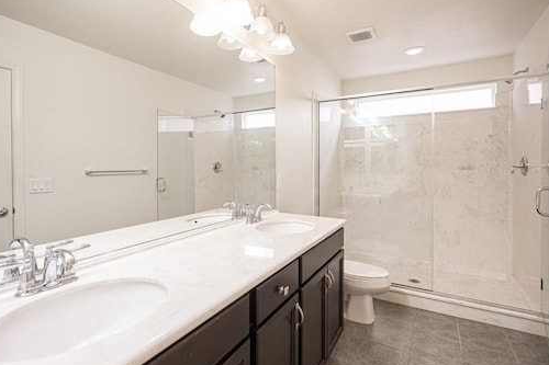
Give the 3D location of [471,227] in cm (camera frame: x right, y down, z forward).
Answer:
(215, 49, 314)

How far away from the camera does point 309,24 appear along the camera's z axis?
226 cm

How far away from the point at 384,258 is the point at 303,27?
2.45m

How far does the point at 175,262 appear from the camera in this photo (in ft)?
3.54

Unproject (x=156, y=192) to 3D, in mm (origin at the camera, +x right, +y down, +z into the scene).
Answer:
(-548, 43, 1277)

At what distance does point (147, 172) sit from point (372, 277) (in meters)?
1.79

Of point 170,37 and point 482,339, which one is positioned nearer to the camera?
point 170,37

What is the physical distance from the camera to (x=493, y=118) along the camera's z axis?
2941mm

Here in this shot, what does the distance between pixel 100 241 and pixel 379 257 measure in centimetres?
281

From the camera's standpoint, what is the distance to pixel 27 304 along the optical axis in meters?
0.74

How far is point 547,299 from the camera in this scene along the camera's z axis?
6.21ft

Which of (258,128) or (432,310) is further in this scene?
(432,310)

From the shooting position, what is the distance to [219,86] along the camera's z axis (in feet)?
5.42

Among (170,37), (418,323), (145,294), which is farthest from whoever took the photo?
(418,323)

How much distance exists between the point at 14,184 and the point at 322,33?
7.84 feet

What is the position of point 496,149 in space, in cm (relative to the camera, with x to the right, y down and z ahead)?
(231, -35, 298)

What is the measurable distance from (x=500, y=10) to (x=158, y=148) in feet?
8.51

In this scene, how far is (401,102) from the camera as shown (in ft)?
10.3

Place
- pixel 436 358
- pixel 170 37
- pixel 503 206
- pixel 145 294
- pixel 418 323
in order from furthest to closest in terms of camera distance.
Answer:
pixel 503 206
pixel 418 323
pixel 436 358
pixel 170 37
pixel 145 294

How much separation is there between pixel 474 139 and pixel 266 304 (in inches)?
123

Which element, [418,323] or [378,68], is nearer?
[418,323]

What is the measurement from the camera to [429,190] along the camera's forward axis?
118 inches

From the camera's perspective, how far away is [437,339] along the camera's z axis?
2.06 metres
